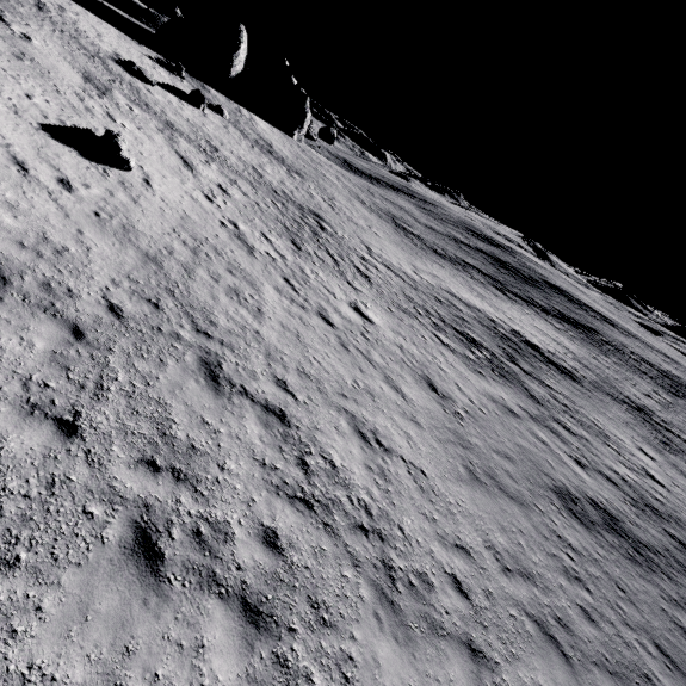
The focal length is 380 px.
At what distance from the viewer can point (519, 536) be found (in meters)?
10.2

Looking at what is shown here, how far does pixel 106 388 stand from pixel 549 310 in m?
49.1

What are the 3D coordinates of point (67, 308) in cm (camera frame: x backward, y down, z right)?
(-753, -68, -546)

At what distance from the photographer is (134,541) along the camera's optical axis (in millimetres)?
5110

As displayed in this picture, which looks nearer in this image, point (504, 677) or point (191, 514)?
point (191, 514)

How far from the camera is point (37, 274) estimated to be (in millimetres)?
7709

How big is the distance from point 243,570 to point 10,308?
6.09 metres

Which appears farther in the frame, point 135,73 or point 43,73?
point 135,73

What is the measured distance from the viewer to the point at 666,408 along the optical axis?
106 feet

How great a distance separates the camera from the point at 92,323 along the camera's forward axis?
7.62m

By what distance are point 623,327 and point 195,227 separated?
6593 cm

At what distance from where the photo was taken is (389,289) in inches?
911

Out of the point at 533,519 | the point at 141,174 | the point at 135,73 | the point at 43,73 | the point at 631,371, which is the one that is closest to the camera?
the point at 533,519

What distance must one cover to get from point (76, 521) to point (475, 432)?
39.9ft

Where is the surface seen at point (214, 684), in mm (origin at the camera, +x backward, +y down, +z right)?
(-4441, 4099, -1546)

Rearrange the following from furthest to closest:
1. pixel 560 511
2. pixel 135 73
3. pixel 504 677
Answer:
pixel 135 73
pixel 560 511
pixel 504 677

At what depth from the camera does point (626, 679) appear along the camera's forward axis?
8.04m

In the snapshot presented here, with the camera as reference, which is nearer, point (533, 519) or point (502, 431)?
point (533, 519)

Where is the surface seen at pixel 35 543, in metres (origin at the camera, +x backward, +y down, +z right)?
(-4.49, 2.42, -3.71)

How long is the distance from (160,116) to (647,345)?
64.6 meters

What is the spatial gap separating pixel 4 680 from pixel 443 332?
67.9ft

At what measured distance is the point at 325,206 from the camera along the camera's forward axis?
33079mm

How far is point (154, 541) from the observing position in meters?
5.25
